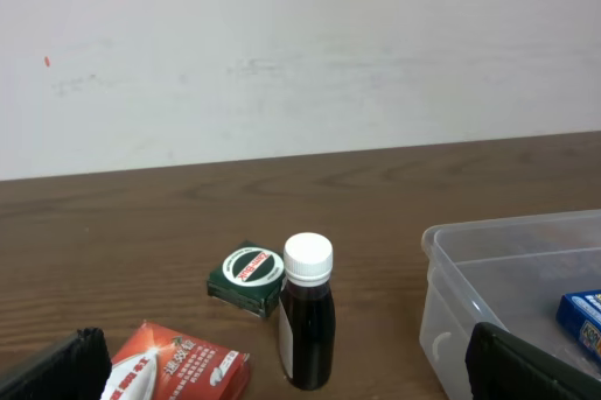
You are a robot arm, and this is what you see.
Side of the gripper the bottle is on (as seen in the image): right
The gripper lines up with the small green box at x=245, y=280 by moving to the left.
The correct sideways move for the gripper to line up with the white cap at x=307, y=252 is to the right.
